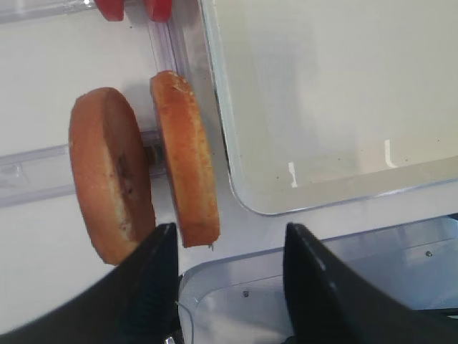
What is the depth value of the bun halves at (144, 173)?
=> Approx. 21.7 centimetres
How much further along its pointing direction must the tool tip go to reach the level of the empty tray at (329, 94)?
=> Approx. 14.8 centimetres
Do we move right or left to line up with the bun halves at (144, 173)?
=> Left
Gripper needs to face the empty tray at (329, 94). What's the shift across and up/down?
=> 7.2 centimetres right and 1.9 centimetres up
